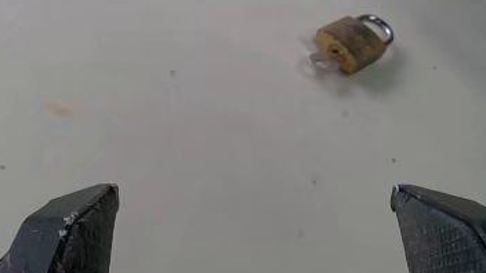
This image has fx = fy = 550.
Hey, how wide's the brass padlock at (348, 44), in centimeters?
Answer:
I'd say 2.2 cm.
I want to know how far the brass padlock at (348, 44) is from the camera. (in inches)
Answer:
Estimated at 8.9 in.
